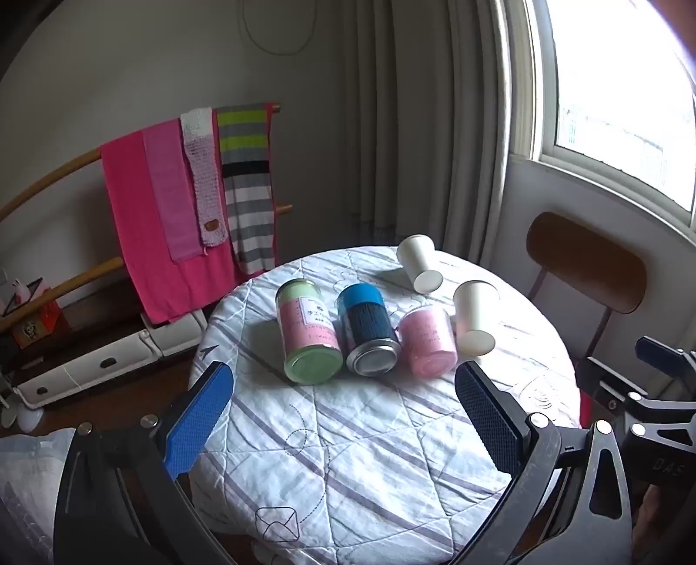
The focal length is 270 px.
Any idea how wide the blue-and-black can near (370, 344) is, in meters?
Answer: 0.058 m
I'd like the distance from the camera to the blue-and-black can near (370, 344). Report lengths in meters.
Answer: 0.281 m
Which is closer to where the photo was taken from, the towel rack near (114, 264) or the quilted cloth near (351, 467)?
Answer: the quilted cloth
